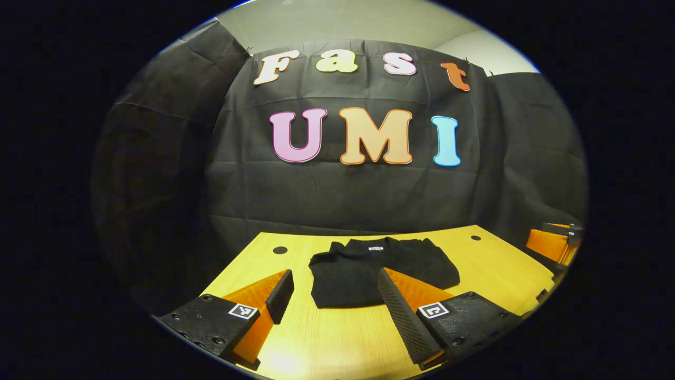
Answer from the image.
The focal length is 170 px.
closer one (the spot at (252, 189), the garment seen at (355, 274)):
the garment seen at (355, 274)
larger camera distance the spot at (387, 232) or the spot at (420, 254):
the spot at (387, 232)
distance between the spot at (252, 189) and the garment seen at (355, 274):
70.3cm
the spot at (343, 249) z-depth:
49.5cm
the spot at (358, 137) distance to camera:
73.0cm
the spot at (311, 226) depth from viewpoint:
81.1cm
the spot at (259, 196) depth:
81.0cm
